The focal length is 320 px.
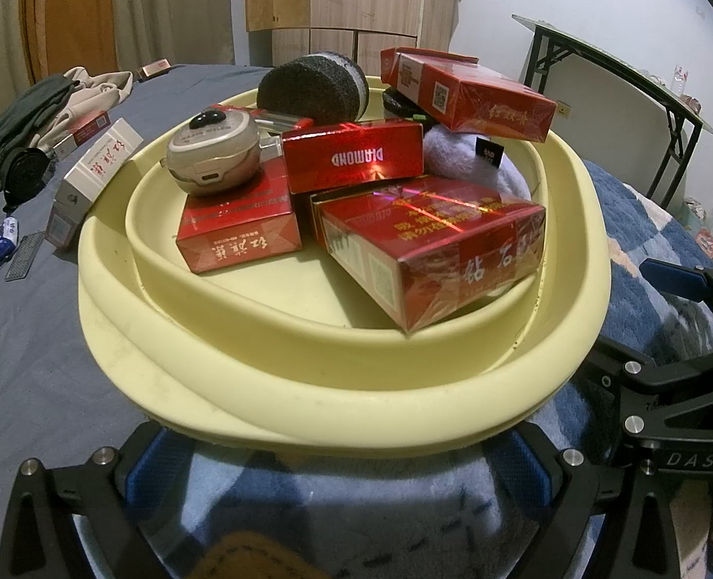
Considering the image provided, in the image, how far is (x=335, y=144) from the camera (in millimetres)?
101

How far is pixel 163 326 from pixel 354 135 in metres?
0.085

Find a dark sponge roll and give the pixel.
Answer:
(311, 86)

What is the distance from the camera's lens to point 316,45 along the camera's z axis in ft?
4.369

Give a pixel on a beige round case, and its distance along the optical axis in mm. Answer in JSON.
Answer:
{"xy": [212, 151], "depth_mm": 108}

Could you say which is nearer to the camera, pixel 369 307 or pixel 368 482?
pixel 368 482

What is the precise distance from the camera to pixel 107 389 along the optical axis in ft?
0.295

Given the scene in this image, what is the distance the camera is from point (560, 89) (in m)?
1.142

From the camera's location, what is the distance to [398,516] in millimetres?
73

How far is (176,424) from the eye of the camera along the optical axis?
0.061 meters

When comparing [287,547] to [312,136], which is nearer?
[287,547]

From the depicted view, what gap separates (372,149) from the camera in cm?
10.4

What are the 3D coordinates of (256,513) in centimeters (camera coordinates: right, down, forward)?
(-2.8, 6.4, 7.1)

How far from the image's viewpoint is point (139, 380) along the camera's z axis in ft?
0.212

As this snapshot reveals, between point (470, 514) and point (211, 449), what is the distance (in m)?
0.082

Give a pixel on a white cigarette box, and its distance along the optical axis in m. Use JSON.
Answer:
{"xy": [88, 178], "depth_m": 0.099}

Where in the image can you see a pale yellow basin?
(320,393)

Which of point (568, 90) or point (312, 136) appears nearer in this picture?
point (312, 136)

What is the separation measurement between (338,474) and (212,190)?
12.0cm

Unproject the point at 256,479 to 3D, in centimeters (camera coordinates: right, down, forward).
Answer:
(-2.9, 5.6, 7.8)

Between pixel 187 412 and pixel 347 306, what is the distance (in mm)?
66
